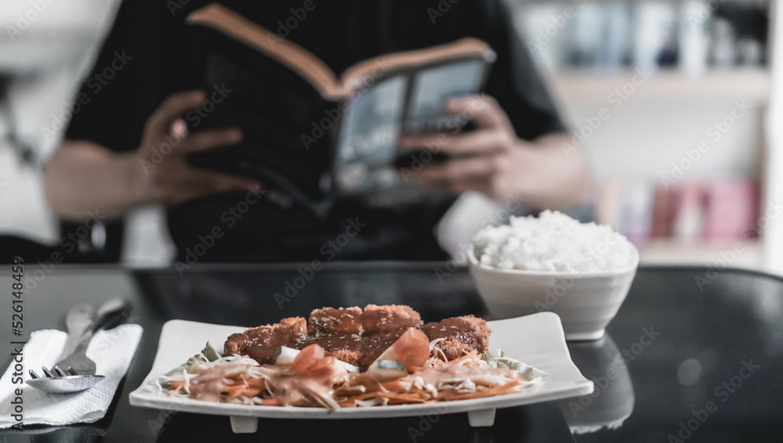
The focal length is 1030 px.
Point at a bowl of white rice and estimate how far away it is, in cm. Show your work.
Location: (553, 270)
Opposite edges: (467, 256), (630, 282)
Apparent span = sqrt((630 - 467)**2 + (282 - 256)**2) = 165 px
Real span ~ 11.8 cm
Depth = focal length * real span / apparent span = 1030 * 11.8 / 165 = 73.7 cm
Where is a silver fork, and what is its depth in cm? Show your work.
Location: (79, 356)
Opposite edges: (51, 391), (124, 300)
Apparent span = sqrt((124 - 51)**2 + (391 - 300)**2) = 117 px
Real span ~ 7.5 cm
Depth = focal length * real span / apparent span = 1030 * 7.5 / 117 = 66.0 cm
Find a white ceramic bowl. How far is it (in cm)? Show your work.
Location: (556, 295)
Opposite edges: (476, 286), (622, 303)
Apparent span = sqrt((622 - 476)**2 + (303 - 286)**2) = 147 px
Real span ~ 10.3 cm
Depth = focal length * real span / apparent span = 1030 * 10.3 / 147 = 72.2 cm
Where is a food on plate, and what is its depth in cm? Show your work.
Location: (351, 361)
Opposite edges: (154, 383), (539, 373)
Apparent span = sqrt((539 - 154)**2 + (383 - 373)**2) = 385 px
Real span ~ 22.9 cm
Depth = focal length * real span / apparent span = 1030 * 22.9 / 385 = 61.3 cm
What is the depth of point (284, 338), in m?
0.665
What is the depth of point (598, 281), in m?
0.713
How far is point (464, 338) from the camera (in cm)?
64.7
